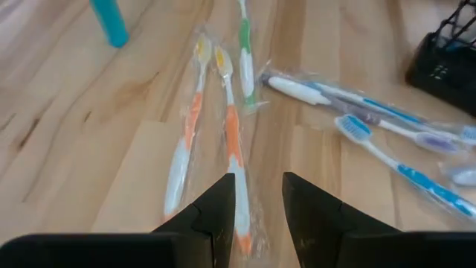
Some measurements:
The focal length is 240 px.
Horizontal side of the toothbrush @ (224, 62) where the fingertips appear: right
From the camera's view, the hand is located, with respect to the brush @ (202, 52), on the right.
